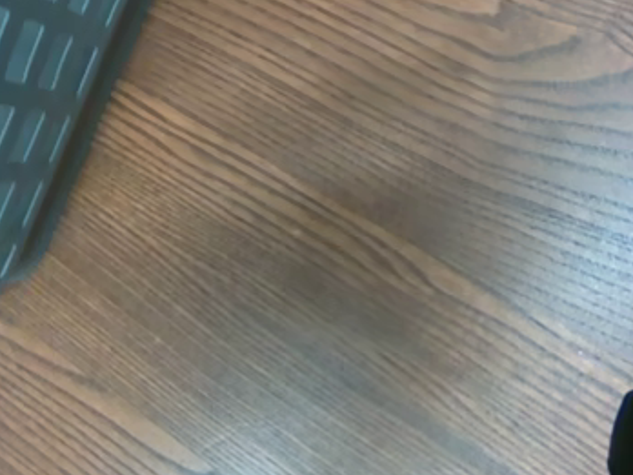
Operator: Which is the more faraway one, point (20, 408) or point (333, 301)?
Robot: point (20, 408)
Operator: For this image, determine the depth of point (402, 381). (in millimetres) No need to be exact. Don't use digits.
Robot: three hundred two millimetres
Operator: the depth at point (193, 455)? (in millimetres) No need to be exact. Don't use digits.
Robot: three hundred thirty-one millimetres
Operator: Estimate the distance between the camera and point (522, 308). (in millimetres) No need to be exact. Don't use digits.
Robot: two hundred eighty-seven millimetres
Operator: What's the distance from my viewpoint to point (606, 115)? (in millimetres) No need to be exact. Don't use digits.
Robot: two hundred seventy-five millimetres
Operator: What's the z-distance of point (388, 242) from the camera? (in millimetres) No need to be exact. Don't use digits.
Robot: three hundred millimetres
